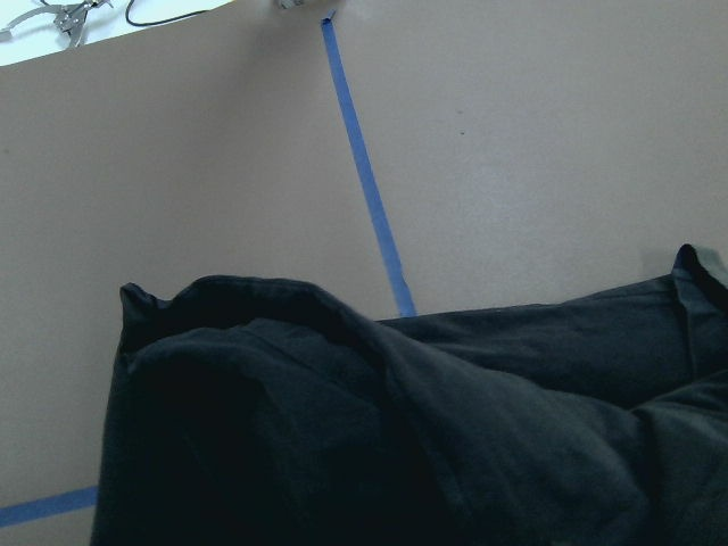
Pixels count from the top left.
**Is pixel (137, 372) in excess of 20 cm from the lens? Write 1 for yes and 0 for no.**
1

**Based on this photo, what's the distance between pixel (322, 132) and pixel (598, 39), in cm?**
22.4

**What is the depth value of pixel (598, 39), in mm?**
402

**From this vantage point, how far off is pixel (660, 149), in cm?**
34.5

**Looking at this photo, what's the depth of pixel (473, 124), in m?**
0.375

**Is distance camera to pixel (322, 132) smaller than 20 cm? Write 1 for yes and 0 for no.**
0

